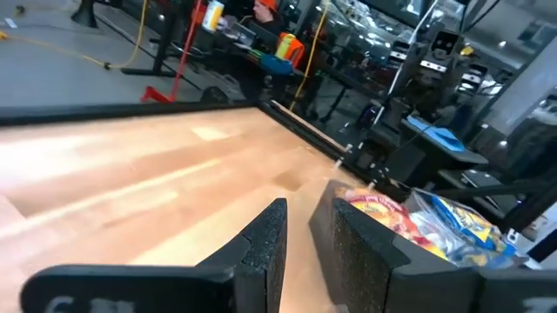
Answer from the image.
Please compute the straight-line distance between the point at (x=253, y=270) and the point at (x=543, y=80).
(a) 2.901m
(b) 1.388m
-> (b)
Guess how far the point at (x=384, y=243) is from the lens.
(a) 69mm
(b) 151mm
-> (a)
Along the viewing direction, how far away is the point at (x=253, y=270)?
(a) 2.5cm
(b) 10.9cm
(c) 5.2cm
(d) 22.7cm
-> (c)
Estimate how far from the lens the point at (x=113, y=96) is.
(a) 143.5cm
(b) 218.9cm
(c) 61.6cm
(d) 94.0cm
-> (b)
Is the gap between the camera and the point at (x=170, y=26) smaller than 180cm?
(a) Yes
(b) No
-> (b)
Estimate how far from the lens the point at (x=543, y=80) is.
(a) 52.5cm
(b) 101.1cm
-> (b)
